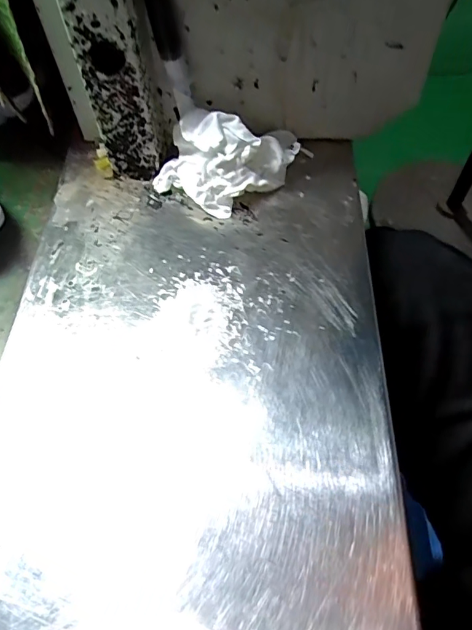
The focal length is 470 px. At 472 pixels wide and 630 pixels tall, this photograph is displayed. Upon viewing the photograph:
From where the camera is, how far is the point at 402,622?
0.713 feet

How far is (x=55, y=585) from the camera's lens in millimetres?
226

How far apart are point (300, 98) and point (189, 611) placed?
331 millimetres

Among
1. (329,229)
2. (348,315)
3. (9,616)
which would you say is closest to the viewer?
(9,616)

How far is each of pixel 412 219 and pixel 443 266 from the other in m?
0.833

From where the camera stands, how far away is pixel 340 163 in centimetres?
35.8

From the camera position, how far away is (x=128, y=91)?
0.998 ft

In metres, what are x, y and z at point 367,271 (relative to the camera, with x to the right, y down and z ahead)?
(0.089, -0.029, 0.315)

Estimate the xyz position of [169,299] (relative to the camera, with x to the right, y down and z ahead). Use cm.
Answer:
(-4.4, -1.0, 30.7)

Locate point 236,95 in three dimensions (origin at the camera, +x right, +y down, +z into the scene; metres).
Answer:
(0.001, -0.162, 0.345)

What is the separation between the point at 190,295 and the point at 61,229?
0.116m

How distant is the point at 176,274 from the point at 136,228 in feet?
0.173

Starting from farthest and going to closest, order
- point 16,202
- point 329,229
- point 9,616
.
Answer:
point 16,202 → point 329,229 → point 9,616

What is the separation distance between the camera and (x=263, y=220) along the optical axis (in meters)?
0.338

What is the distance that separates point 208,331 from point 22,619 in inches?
6.81

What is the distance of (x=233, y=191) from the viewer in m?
0.336

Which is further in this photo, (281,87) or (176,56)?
(281,87)

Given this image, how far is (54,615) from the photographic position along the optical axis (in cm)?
22.0

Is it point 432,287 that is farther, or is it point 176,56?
point 432,287

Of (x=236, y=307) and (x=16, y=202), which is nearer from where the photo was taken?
(x=236, y=307)

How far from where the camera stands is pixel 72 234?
340mm

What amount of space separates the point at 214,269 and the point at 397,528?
0.619 feet

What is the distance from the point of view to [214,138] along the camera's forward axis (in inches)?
12.56
